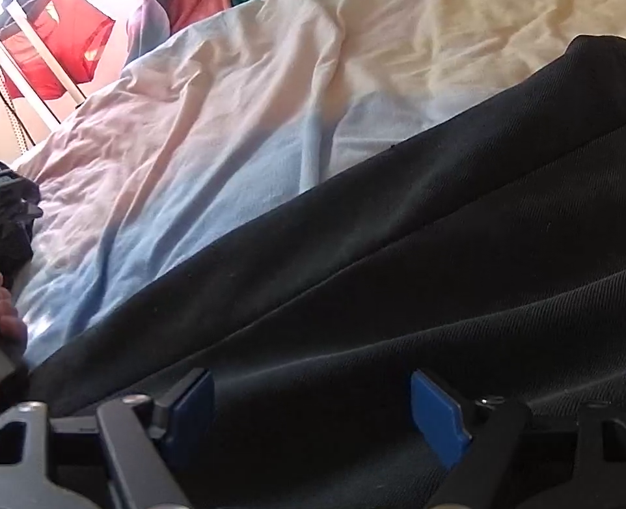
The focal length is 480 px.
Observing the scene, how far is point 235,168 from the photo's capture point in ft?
1.094

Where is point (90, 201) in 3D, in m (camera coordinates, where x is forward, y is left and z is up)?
(0.425, 0.211, 0.051)

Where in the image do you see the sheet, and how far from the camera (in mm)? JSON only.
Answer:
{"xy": [369, 55], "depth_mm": 383}

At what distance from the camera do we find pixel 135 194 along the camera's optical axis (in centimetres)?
37.7

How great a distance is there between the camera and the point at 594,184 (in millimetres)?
189

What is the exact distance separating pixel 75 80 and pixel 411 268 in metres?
1.353

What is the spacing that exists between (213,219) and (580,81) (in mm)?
225

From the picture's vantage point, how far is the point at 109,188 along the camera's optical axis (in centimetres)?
42.1

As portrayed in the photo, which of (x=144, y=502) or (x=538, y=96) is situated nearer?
(x=144, y=502)

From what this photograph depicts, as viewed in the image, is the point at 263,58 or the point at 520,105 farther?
the point at 263,58

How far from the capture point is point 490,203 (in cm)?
20.1

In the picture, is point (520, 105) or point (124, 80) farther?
point (124, 80)

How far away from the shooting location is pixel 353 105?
12.66 inches

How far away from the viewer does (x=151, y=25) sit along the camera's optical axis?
1.189 metres

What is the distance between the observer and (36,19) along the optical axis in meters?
1.094

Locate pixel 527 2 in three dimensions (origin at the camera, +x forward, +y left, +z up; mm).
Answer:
(366, -194, 230)

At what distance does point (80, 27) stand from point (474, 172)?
132.6cm

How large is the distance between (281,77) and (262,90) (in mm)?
21
